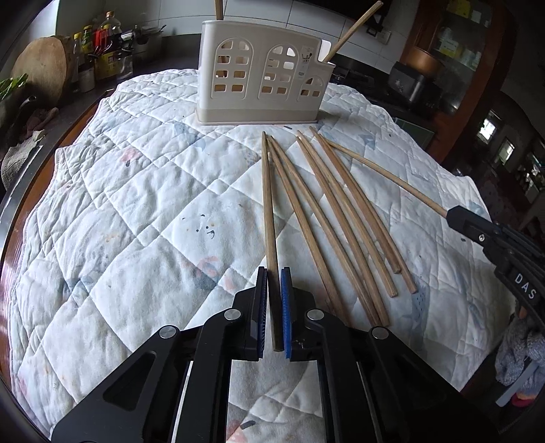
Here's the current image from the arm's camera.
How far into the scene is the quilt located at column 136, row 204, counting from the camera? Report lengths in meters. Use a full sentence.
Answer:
The camera sees the quilt located at column 136, row 204 at a depth of 0.157 meters.
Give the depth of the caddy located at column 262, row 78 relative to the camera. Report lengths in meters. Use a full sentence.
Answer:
The caddy located at column 262, row 78 appears at a camera distance of 0.225 meters.
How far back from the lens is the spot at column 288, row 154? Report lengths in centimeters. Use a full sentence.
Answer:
The spot at column 288, row 154 lies at roughly 24.2 centimeters from the camera.
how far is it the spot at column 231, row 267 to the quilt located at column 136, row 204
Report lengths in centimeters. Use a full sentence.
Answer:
The vector from the spot at column 231, row 267 to the quilt located at column 136, row 204 has a length of 10.5 centimeters.
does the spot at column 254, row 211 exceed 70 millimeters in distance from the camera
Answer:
yes
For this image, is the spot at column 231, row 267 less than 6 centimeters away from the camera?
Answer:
no
